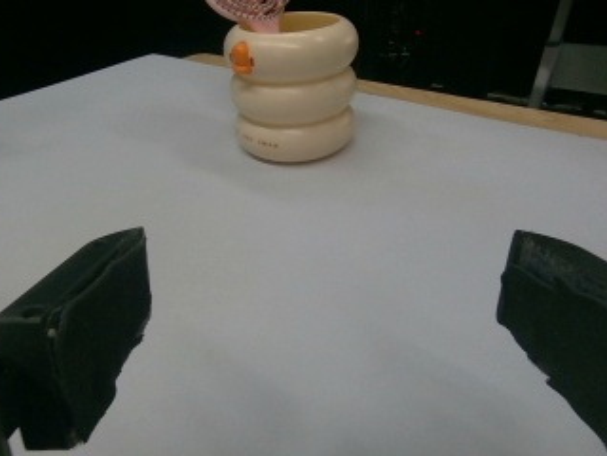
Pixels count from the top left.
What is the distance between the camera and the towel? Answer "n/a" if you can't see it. n/a
